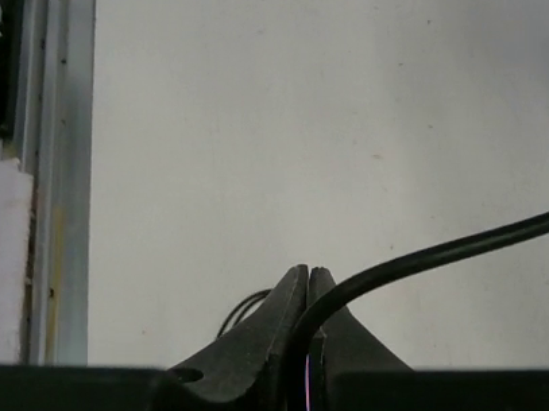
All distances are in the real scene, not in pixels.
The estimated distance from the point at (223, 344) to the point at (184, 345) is 10 inches.
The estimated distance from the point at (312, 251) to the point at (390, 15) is 8 inches.
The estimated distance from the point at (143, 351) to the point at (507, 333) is 9 inches.
